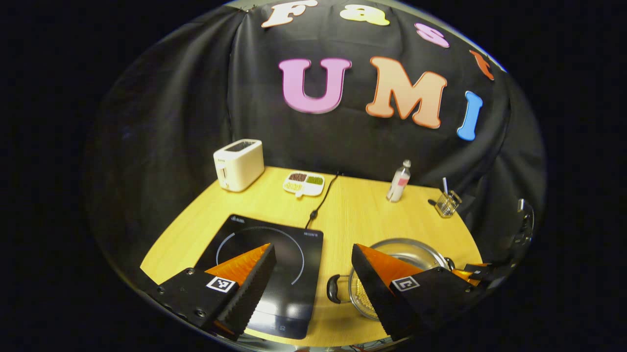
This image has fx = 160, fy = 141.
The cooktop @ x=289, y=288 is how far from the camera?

Maybe 21.5 cm.

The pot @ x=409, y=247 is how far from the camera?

Maybe 31.7 cm.

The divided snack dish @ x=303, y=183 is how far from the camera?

Maybe 61.5 cm.

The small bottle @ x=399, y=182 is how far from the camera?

Maybe 51.3 cm.

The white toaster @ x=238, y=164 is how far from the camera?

Maybe 50.4 cm.

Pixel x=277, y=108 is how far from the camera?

Maybe 63.3 cm.

